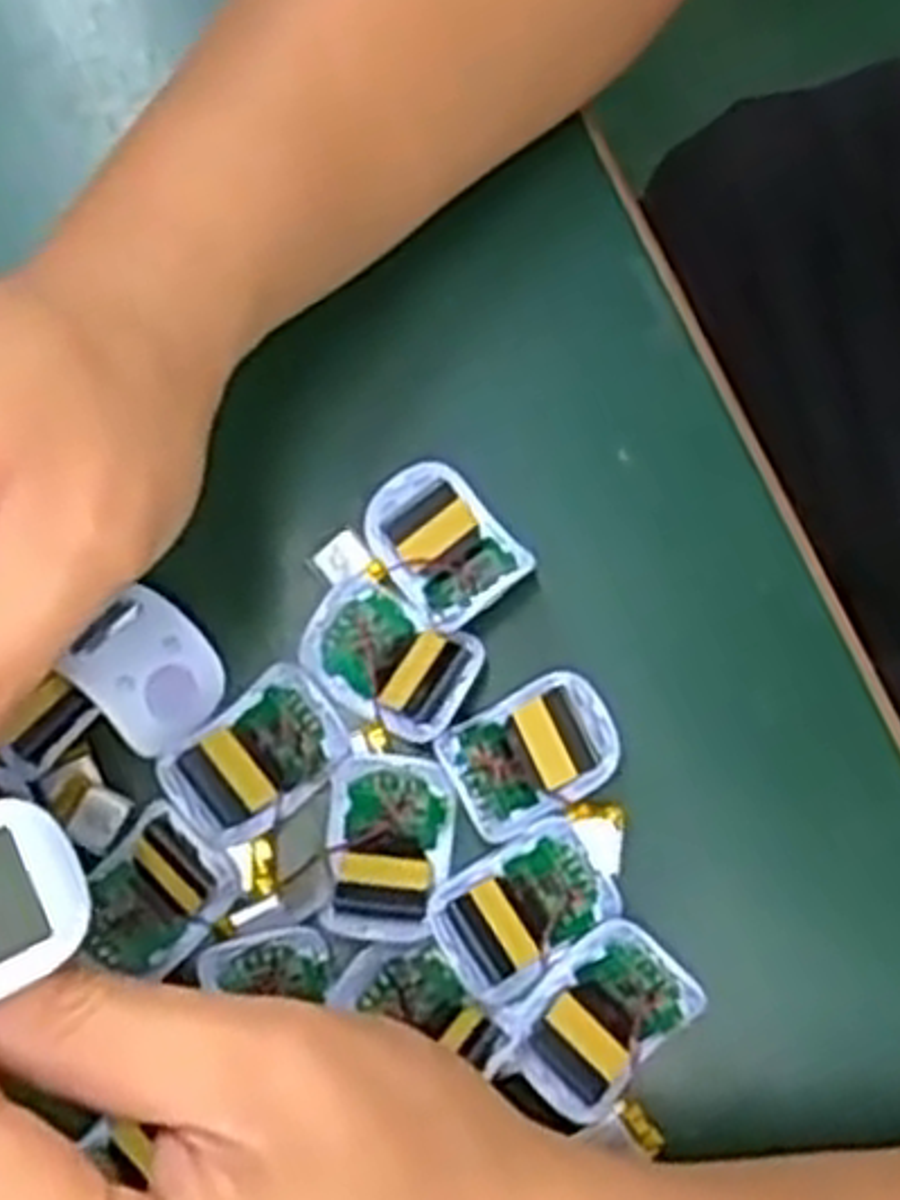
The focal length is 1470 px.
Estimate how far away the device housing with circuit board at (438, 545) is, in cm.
37.3
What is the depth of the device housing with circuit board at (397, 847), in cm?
34.9
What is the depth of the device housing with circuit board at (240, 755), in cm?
35.5
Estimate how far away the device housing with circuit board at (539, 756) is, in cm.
36.0
